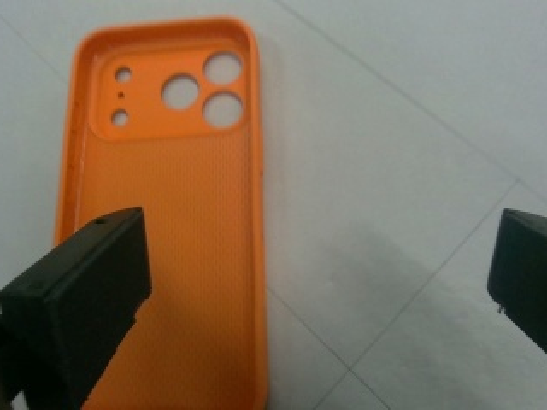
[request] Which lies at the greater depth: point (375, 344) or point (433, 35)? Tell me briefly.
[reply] Farther: point (433, 35)
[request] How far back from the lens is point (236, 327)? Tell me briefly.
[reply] Around 131mm.
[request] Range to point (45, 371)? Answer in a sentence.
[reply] Point (45, 371) sits about 62mm away.
